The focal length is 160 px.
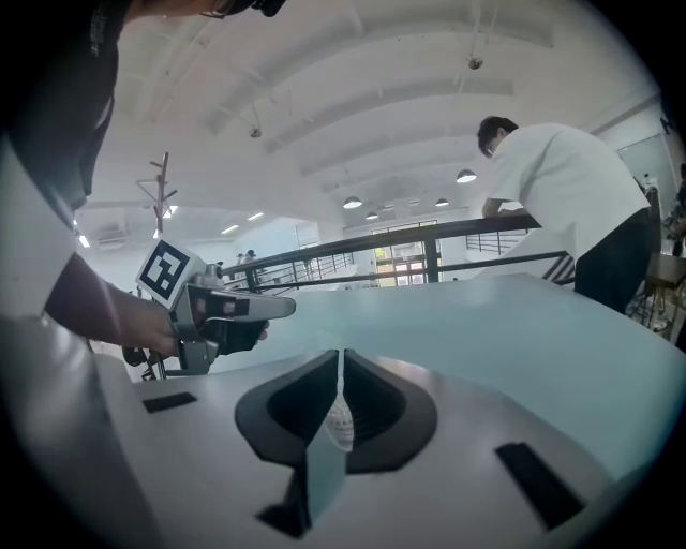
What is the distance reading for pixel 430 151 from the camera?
368.9 cm

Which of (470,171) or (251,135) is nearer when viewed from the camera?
(251,135)

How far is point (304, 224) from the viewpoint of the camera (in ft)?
18.123

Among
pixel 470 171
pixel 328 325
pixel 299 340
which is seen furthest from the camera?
pixel 470 171

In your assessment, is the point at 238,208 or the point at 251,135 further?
the point at 238,208

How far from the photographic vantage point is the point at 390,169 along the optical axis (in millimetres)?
4568

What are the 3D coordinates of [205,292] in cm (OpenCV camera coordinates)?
(-16.2, 2.4, 15.6)

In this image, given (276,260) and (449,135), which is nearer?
(276,260)

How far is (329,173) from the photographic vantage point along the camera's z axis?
4.539 m

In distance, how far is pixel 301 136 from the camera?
304.0 cm

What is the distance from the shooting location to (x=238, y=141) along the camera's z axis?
2.538m

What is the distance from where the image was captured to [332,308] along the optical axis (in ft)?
2.138

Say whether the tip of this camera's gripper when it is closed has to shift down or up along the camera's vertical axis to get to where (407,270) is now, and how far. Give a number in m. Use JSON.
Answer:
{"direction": "up", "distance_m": 0.060}

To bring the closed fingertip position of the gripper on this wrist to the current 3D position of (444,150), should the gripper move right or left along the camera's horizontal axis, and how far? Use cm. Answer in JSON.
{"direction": "right", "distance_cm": 289.5}

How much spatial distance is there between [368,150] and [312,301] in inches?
182.47

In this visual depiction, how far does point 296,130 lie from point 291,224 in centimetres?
321.3

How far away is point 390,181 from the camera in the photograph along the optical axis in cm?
508.6

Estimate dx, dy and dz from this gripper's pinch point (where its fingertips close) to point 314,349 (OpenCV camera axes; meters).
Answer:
(-0.065, 0.139, 0.272)

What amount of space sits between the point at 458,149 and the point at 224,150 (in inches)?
230.82

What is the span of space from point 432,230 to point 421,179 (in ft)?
18.608

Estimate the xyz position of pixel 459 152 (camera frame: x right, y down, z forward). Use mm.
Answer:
(3383, -3482, 3489)

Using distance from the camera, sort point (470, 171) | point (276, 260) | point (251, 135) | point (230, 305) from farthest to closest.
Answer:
point (470, 171) > point (251, 135) > point (276, 260) > point (230, 305)

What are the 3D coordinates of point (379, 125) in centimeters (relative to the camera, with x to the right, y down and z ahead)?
(84.6, -337.1, 294.6)

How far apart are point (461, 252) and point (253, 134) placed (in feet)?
21.981

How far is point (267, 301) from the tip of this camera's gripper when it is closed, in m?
0.119

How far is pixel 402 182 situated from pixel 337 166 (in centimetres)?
241.1

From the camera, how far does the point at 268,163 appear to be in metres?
3.406
